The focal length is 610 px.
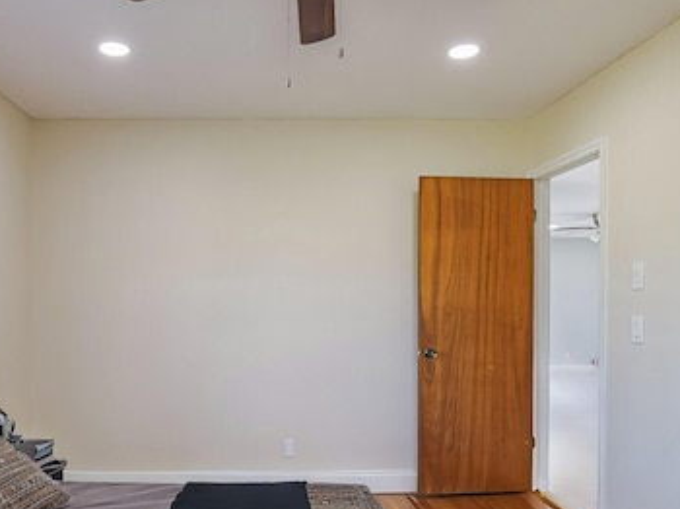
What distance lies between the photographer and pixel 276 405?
424 centimetres

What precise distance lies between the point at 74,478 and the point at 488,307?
3156 millimetres

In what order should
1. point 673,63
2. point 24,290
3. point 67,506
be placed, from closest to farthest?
point 67,506, point 673,63, point 24,290

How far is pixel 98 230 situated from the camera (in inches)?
165

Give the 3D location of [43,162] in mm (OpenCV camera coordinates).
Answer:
(-2123, -659, 4199)

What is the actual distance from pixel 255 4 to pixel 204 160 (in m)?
1.71

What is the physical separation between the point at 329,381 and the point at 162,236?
1582mm

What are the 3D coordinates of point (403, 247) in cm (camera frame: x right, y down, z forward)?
(43, -3, 447)

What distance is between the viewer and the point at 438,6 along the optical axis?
2909 mm

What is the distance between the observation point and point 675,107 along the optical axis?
3.21m

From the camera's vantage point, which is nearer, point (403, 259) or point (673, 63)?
point (673, 63)

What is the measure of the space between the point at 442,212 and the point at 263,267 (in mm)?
1291

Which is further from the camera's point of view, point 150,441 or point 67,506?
point 150,441

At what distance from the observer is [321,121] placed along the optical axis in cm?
447

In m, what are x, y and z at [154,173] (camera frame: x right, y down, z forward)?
(-1.33, -0.57, 4.28)

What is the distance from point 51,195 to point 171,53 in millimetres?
1630

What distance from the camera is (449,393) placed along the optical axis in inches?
168

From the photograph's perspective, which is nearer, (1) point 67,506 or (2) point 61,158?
(1) point 67,506

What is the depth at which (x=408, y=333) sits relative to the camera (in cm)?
442

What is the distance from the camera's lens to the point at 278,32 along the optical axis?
10.0 ft

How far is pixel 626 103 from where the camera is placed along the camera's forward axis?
3595mm

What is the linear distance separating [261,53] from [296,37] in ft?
0.79

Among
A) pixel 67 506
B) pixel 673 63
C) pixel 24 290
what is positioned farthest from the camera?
pixel 24 290
